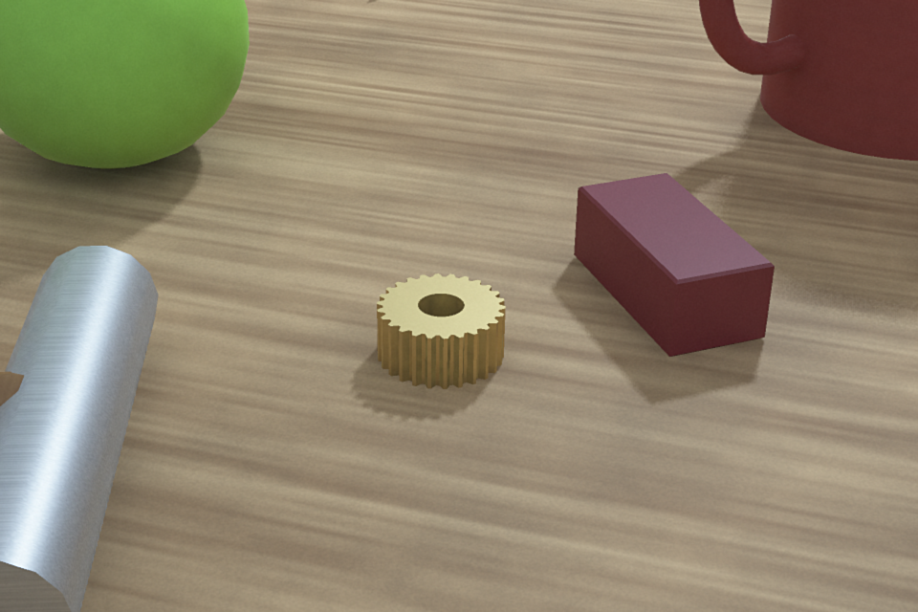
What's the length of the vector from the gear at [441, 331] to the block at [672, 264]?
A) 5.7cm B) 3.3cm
A)
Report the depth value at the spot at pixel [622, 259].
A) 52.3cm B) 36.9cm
B)
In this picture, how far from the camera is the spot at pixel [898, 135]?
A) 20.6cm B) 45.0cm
B)
